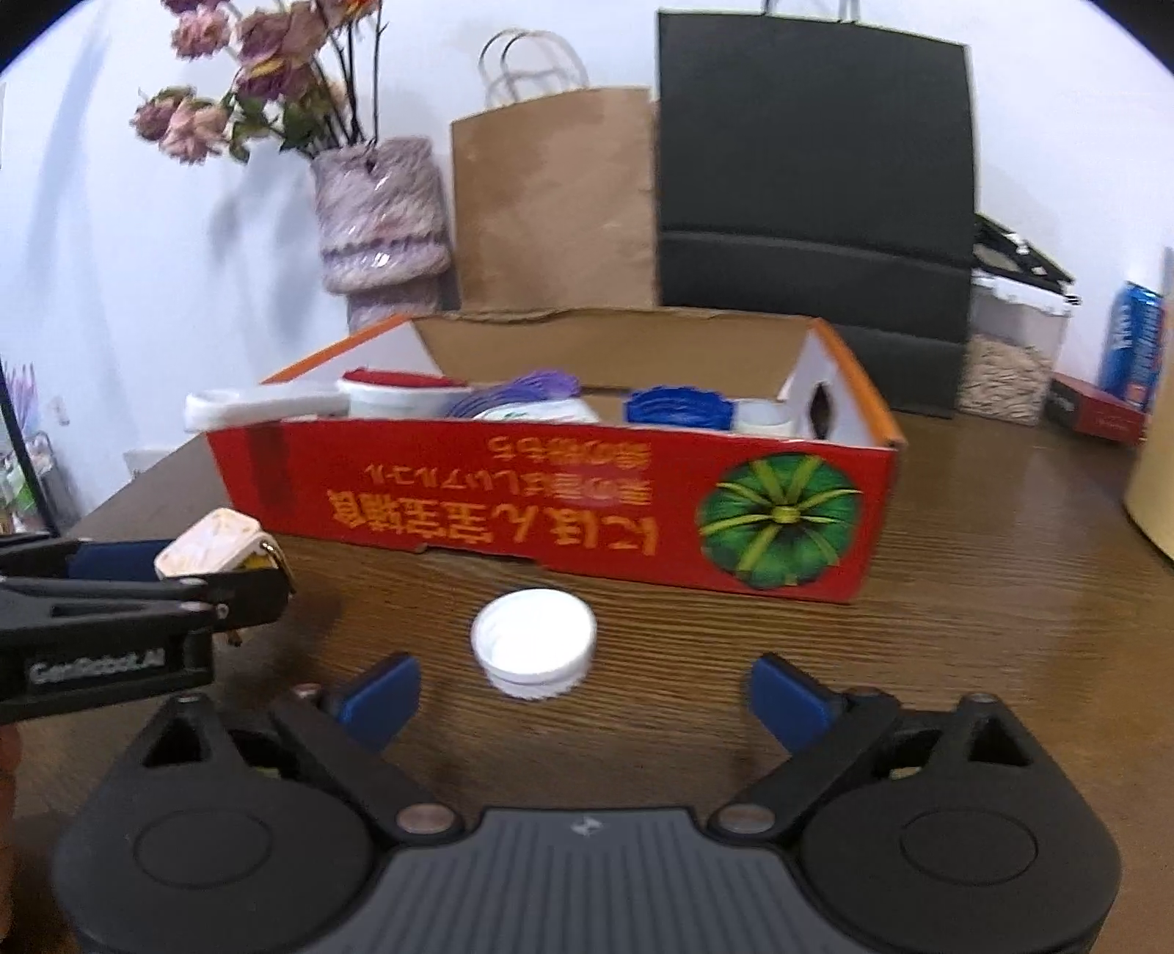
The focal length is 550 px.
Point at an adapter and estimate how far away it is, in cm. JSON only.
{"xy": [212, 550], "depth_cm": 16.0}
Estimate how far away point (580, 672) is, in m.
0.18
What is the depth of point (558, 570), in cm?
23.0
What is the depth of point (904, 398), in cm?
37.9
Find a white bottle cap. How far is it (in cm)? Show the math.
Pixel: (533, 643)
Opposite edges: (472, 649), (596, 639)
Apparent span = sqrt((596 - 472)**2 + (649 - 639)**2) = 124 px
True span ~ 4.1 cm
Depth = focal length * true span / apparent span = 550 * 4.1 / 124 = 18.2 cm
